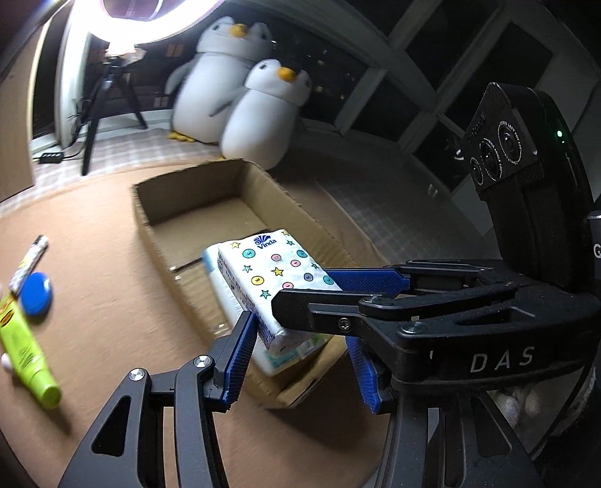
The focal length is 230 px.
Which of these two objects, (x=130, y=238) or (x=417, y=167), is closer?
(x=130, y=238)

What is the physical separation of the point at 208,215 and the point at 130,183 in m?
0.153

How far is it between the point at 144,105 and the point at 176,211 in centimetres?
34.2

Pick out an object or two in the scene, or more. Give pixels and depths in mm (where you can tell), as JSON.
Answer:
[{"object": "carton", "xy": [150, 210], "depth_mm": 252}, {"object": "tripod", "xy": [98, 107]}]

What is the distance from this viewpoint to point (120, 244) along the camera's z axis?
228 millimetres

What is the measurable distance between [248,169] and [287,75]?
17.4 centimetres

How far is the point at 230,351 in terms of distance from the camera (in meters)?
0.082

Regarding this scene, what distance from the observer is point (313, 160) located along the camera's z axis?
602 millimetres

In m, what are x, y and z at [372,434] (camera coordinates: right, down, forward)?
(0.091, 0.229, 0.220)

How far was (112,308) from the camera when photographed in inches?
7.23

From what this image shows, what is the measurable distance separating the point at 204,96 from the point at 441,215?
1019mm

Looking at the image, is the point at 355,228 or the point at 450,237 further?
the point at 450,237

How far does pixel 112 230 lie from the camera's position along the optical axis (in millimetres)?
232

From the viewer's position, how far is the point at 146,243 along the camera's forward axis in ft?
0.775

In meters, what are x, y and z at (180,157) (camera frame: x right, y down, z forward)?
(-0.235, -0.189, 0.376)

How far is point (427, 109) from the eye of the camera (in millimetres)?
1136

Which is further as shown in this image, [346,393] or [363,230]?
[363,230]

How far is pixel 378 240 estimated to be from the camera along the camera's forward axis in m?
0.502
